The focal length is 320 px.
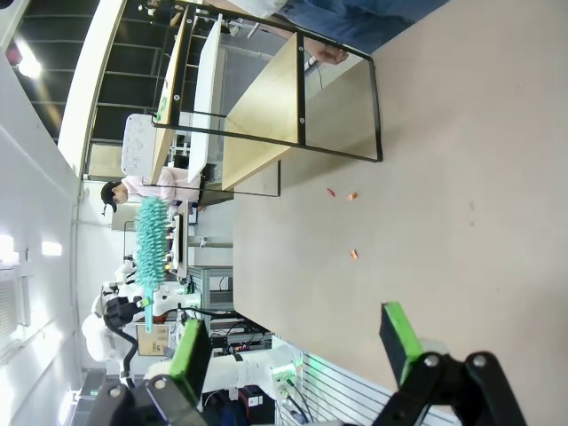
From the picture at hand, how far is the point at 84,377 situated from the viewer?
4494 millimetres

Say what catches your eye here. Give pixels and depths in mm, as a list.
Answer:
- shelf [266, 106]: 546 mm
- duster [152, 244]: 878 mm

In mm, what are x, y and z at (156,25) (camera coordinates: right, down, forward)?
(-2478, -3761, 5066)

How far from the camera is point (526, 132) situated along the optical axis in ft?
0.925

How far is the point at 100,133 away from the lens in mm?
4852

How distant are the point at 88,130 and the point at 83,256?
7.210ft

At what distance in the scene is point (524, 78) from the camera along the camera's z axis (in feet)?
0.901

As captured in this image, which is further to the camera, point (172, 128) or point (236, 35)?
point (236, 35)

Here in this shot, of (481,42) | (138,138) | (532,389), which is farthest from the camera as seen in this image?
(138,138)

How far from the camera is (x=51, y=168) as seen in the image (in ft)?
11.105

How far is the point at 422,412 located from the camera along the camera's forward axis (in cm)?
7.6

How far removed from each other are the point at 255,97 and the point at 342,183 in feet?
0.795

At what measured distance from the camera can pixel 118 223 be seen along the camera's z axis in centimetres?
515.5

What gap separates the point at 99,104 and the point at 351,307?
19.153 feet

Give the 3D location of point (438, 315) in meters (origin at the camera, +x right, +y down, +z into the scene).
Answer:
(0.211, 0.132, 0.391)

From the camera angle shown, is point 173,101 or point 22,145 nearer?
point 173,101

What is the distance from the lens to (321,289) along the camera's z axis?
66.1 centimetres

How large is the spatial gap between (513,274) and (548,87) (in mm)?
220
